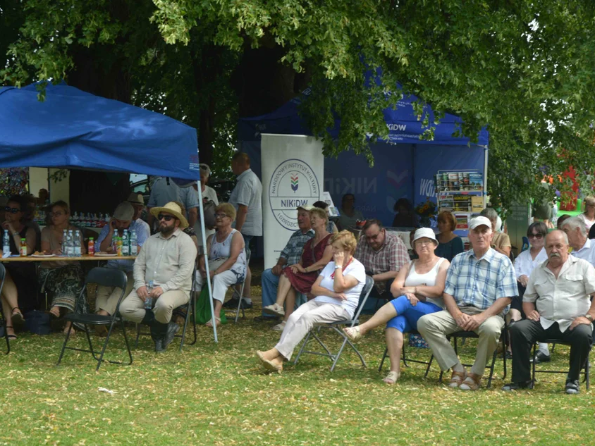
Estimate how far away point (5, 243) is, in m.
9.359
